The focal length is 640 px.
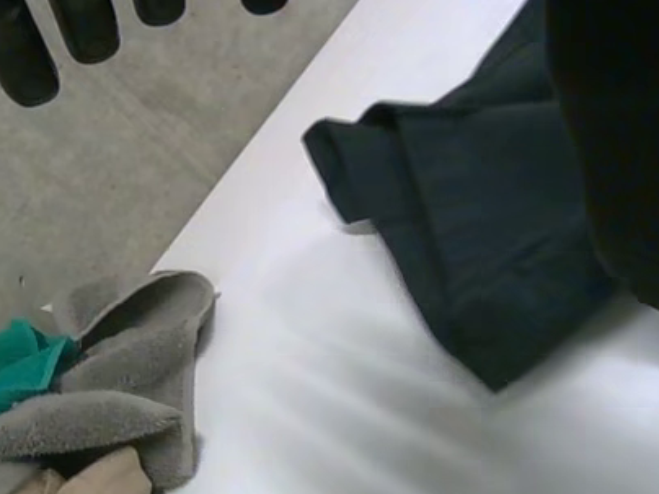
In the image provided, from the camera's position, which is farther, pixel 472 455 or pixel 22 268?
pixel 22 268

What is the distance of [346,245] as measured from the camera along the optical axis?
42.8 cm

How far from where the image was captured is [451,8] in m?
0.563

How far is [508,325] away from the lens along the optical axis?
27.9 centimetres

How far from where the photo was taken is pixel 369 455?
30.0cm

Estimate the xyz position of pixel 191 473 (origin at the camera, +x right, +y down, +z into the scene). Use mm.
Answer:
(-81, 133, 372)

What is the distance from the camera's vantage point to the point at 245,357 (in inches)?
16.62

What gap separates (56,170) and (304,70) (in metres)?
0.311

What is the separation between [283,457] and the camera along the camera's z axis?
0.337 meters

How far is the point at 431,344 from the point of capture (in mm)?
318

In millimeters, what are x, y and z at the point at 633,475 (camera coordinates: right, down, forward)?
(99, 75, 220)

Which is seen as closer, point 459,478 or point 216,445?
point 459,478

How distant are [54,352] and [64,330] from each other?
0.087 metres

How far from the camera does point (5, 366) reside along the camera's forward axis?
1.523ft

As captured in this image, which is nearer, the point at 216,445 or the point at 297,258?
the point at 216,445

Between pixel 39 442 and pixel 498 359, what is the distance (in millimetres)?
239

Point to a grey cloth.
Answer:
(110, 387)

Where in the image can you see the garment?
(468, 211)

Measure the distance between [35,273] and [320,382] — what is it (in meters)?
0.392
